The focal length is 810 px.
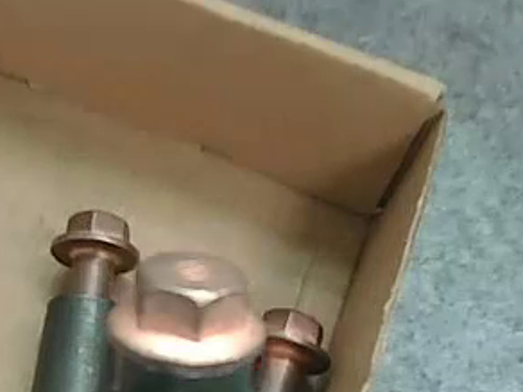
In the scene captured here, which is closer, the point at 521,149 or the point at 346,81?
the point at 346,81

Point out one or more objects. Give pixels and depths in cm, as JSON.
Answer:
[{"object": "open brown cardboard box", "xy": [115, 25], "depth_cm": 19.1}, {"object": "copper bolt", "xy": [183, 312], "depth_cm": 10.0}]

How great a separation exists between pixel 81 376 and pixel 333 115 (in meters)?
0.083

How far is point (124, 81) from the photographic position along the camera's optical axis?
0.678 ft

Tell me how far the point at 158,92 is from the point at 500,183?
101mm

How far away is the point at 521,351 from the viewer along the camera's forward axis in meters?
0.207

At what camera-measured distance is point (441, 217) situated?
225 mm

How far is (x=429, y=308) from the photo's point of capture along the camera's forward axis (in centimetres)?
20.9

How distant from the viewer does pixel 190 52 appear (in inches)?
7.48

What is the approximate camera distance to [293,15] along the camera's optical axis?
25.4 centimetres

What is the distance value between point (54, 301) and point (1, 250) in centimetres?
2.8

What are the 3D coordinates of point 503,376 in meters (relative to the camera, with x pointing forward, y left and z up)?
(0.203, -0.061, -0.045)

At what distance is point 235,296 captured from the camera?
0.102 metres

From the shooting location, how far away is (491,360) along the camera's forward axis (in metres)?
0.204

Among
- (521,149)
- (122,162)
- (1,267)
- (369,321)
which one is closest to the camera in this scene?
(369,321)

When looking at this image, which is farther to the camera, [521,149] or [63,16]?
[521,149]

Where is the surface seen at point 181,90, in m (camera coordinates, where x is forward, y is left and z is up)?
(0.202, 0.020, 0.026)

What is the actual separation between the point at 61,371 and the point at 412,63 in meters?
0.145
